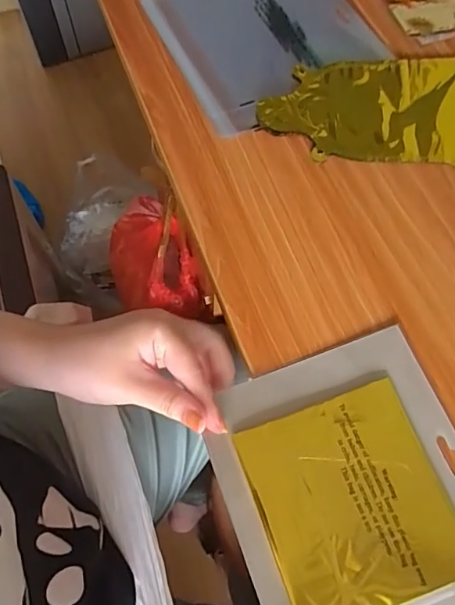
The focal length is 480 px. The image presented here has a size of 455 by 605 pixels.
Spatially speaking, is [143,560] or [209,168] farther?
[143,560]

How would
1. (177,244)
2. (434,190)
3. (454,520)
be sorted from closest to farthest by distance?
(454,520) → (434,190) → (177,244)

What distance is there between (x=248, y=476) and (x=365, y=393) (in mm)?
99

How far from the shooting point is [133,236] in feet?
2.438

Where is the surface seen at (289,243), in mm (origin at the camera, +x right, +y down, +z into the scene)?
(52, -48, 399)

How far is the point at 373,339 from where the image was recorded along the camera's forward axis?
35.2 centimetres

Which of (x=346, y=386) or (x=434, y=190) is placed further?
(x=434, y=190)

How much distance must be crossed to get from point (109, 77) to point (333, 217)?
49.59 inches

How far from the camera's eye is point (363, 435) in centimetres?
32.0

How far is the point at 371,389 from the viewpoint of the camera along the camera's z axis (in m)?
0.335

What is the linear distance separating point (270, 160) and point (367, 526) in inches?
11.54

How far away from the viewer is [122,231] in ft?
2.432

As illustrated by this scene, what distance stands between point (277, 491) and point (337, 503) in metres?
0.038

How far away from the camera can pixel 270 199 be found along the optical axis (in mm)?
408

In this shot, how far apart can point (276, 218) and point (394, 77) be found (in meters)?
0.185

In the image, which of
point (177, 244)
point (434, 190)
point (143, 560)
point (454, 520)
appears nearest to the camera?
point (454, 520)

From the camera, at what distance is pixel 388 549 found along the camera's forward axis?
0.293 metres

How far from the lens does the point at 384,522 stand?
0.298 meters

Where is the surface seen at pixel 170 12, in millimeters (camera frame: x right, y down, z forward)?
(-59, -304, 507)

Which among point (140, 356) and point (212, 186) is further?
point (212, 186)

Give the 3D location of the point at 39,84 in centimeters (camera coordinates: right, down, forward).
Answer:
(-62.3, -72.6, 162.8)

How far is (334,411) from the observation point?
12.91 inches

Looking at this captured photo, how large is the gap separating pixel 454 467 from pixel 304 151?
277mm
